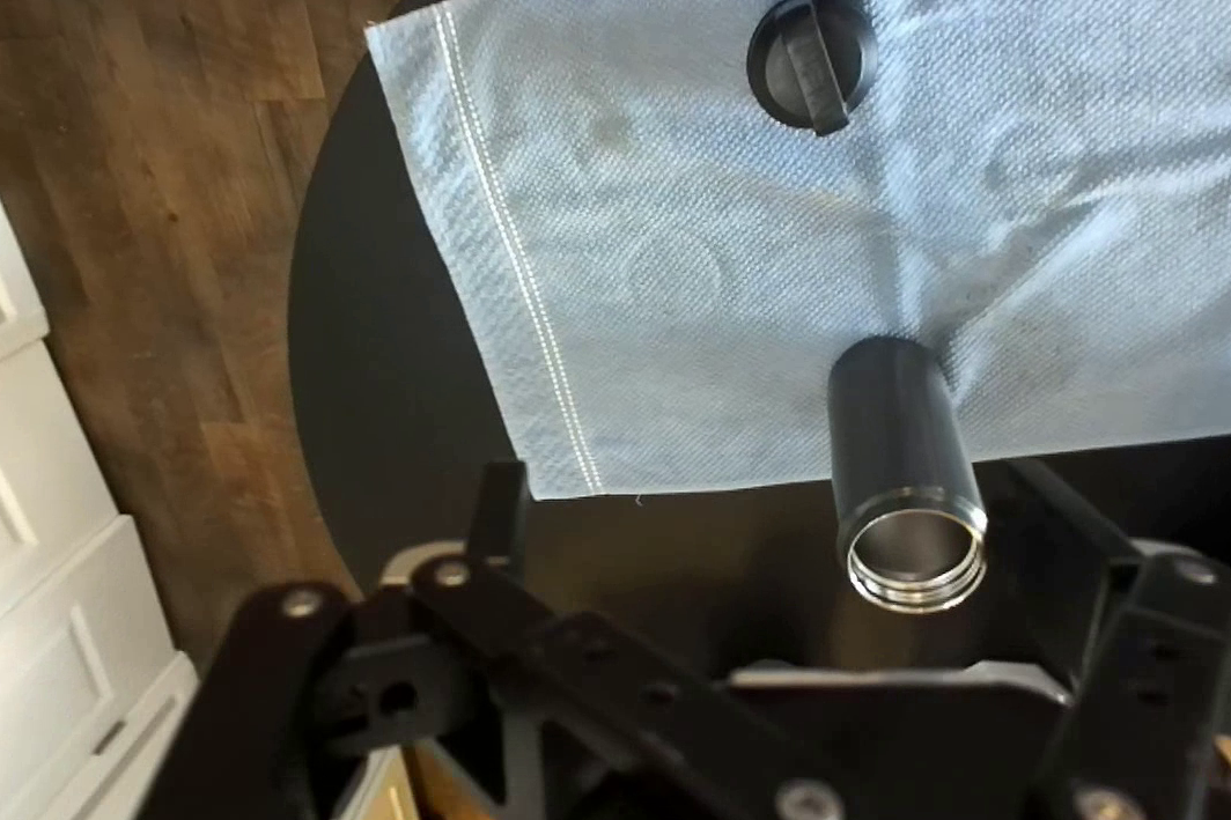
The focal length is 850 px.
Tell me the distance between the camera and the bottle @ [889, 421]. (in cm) About 53.7 centimetres.
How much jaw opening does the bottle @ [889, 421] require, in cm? About 8.1 centimetres.
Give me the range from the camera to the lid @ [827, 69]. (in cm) About 47.1 centimetres.
